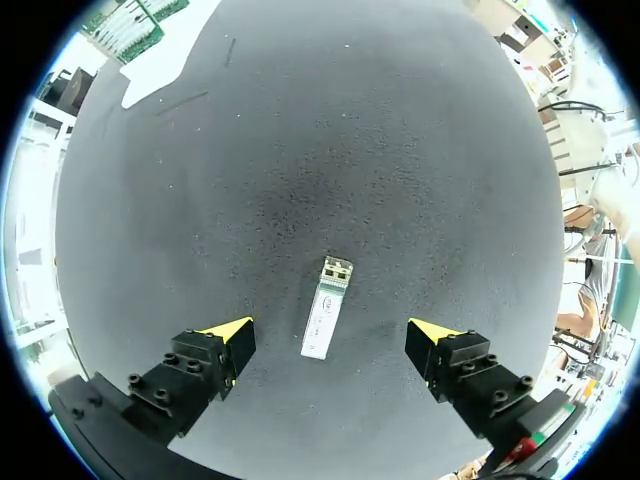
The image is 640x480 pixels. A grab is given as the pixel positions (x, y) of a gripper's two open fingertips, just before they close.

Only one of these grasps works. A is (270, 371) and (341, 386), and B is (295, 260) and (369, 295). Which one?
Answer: B

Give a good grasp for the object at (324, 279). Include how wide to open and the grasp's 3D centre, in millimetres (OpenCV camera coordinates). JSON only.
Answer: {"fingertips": [[290, 302], [357, 318]], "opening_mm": 36, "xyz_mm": [-3, 34, 104]}

